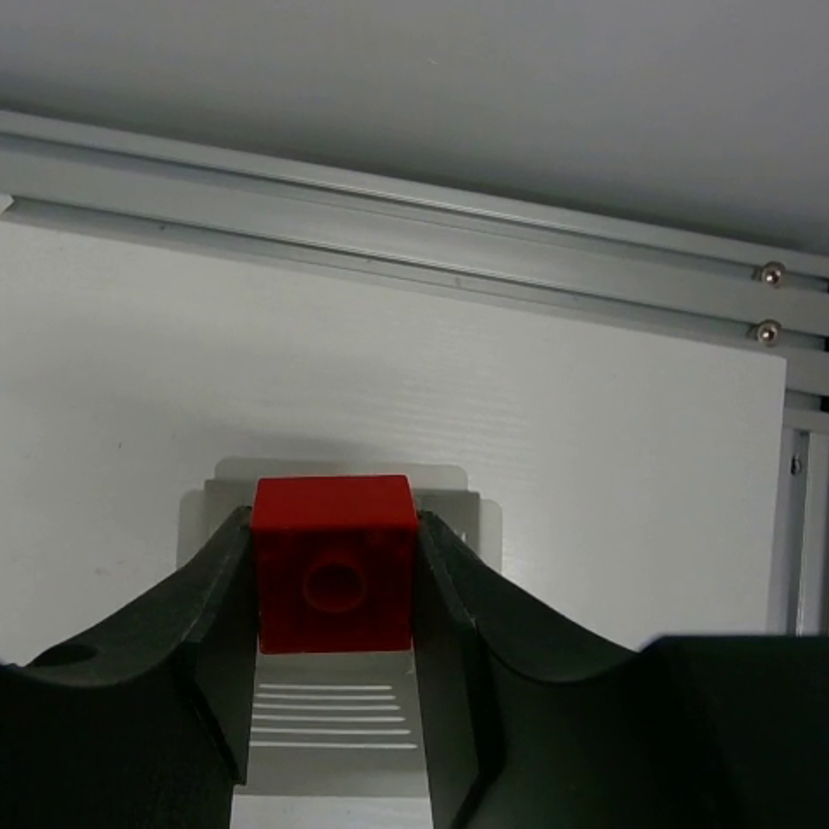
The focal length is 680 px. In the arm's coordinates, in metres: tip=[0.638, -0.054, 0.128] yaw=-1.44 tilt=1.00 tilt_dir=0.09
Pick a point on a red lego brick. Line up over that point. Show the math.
Red lego brick: pixel (334, 562)
Spot straight below the gripper: (336, 521)
Error right in the picture ~ -0.002 m
Error up in the picture ~ -0.007 m
Picture right, in the arm's axes = (cos(yaw), sin(yaw)) = (cos(-1.44), sin(-1.44)) = (0.130, -0.991)
Picture up, in the arm's axes = (-sin(yaw), cos(yaw)) = (0.991, 0.130)
Move = error right * picture right + error up * picture up = -0.002 * (0.130, -0.991) + (-0.007) * (0.991, 0.130) = (-0.007, 0.001) m
Target = tip + move = (0.638, -0.054) + (-0.007, 0.001) = (0.631, -0.053) m
Length of the move = sqrt((-0.007)**2 + 0.001**2) = 0.007 m
Lined up before moving (within 0.02 m)? 0.007 < 0.02, so yes
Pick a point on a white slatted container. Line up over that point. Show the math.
White slatted container: pixel (341, 741)
Spot straight below the gripper: (336, 521)
Error right in the picture ~ 0.002 m
Error up in the picture ~ -0.060 m
Picture right, in the arm's axes = (cos(yaw), sin(yaw)) = (cos(-1.44), sin(-1.44)) = (0.130, -0.991)
Picture up, in the arm's axes = (-sin(yaw), cos(yaw)) = (0.991, 0.130)
Move = error right * picture right + error up * picture up = 0.002 * (0.130, -0.991) + (-0.060) * (0.991, 0.130) = (-0.059, -0.010) m
Target = tip + move = (0.638, -0.054) + (-0.059, -0.010) = (0.579, -0.064) m
Length of the move = sqrt((-0.059)**2 + (-0.010)**2) = 0.060 m
Lined up before moving (within 0.02 m)? 0.060 >= 0.02, so no
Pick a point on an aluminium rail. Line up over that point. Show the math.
Aluminium rail: pixel (303, 199)
Spot straight below the gripper: (336, 521)
Error right in the picture ~ -0.008 m
Error up in the picture ~ 0.144 m
Picture right, in the arm's axes = (cos(yaw), sin(yaw)) = (cos(-1.44), sin(-1.44)) = (0.130, -0.991)
Picture up, in the arm's axes = (-sin(yaw), cos(yaw)) = (0.991, 0.130)
Move = error right * picture right + error up * picture up = -0.008 * (0.130, -0.991) + 0.144 * (0.991, 0.130) = (0.142, 0.027) m
Target = tip + move = (0.638, -0.054) + (0.142, 0.027) = (0.780, -0.027) m
Length of the move = sqrt(0.142**2 + 0.027**2) = 0.145 m
Lined up before moving (within 0.02 m)? 0.145 >= 0.02, so no
